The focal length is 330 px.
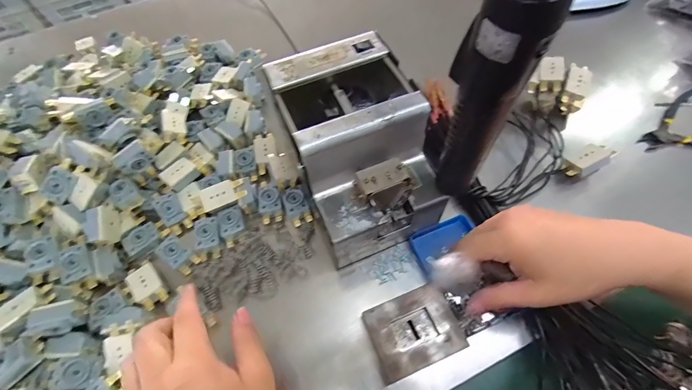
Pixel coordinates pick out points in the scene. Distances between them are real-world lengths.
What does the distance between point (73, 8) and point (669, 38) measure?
232.7cm

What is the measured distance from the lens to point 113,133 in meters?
0.405

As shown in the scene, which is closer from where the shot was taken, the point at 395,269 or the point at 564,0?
the point at 564,0

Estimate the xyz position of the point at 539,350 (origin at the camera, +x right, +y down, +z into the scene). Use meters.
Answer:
(0.179, 0.143, 0.308)

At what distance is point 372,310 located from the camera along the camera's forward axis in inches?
12.52

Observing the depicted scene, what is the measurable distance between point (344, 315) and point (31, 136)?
17.17 inches

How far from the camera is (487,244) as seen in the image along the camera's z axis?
287 millimetres

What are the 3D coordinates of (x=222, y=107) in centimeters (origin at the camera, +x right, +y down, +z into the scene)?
(-17.4, -12.4, 47.1)

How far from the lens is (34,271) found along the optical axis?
34.0 centimetres

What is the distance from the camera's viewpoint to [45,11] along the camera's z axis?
1629 mm

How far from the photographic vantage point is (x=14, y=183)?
361 mm

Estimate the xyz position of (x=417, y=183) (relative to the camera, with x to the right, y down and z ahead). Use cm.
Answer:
(7.0, -1.1, 32.6)

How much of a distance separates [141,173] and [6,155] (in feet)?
0.480

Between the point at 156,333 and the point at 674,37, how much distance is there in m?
0.868

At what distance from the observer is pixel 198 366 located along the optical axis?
0.780ft

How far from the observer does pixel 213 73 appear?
51.7 centimetres

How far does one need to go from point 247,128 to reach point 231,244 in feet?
0.529

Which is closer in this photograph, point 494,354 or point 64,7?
point 494,354

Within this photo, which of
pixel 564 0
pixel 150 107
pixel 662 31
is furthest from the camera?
pixel 662 31

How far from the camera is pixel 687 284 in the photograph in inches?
9.88

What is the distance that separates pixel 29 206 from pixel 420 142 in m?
0.440

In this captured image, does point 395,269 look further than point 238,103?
No

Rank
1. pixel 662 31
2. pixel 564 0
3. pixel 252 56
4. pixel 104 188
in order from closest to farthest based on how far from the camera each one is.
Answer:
pixel 564 0, pixel 104 188, pixel 252 56, pixel 662 31
